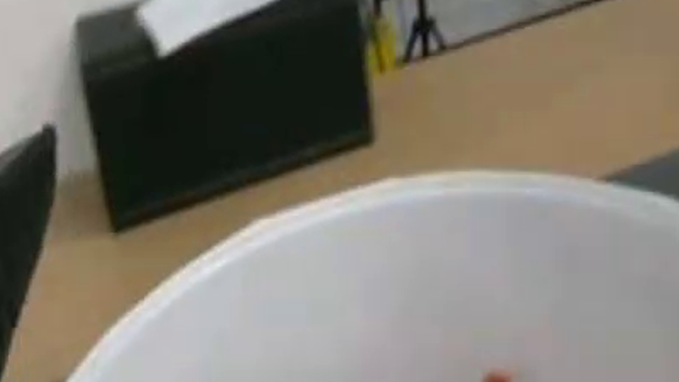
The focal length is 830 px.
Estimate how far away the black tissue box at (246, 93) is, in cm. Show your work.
Physical span: about 20.0 cm
Edges: (91, 124), (365, 70)
Apparent span = sqrt((365 - 91)^2 + (124 - 70)^2) = 279 px
Distance = focal length * physical span / apparent span = 830 * 20.0 / 279 = 59.5 cm
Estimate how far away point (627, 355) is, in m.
0.290
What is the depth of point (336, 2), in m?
0.598
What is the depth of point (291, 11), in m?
0.592
